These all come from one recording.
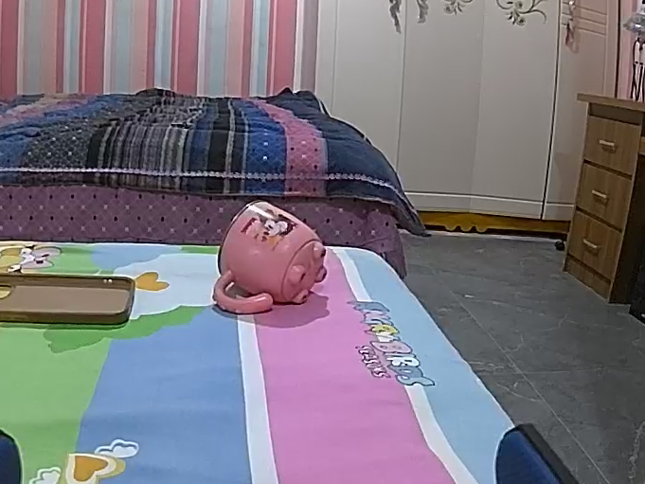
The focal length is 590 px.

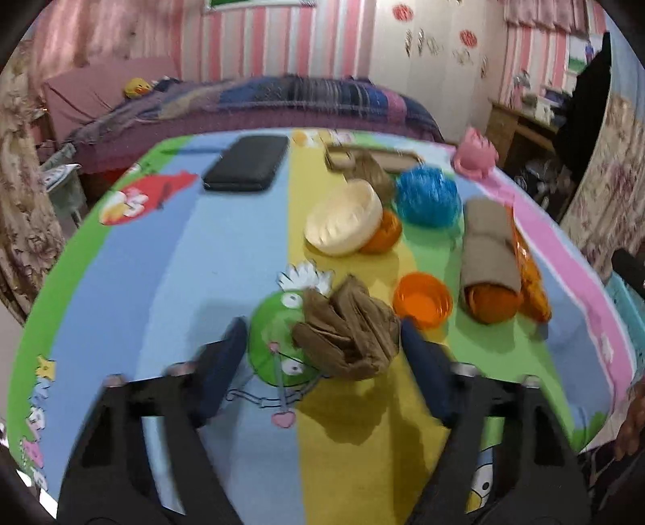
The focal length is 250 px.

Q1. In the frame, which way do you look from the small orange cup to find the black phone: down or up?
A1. up

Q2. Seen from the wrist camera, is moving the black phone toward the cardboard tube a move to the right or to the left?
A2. right

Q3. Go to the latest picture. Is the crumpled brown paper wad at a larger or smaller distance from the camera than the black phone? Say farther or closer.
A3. closer

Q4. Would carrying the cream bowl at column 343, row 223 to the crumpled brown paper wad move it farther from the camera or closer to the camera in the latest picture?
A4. closer

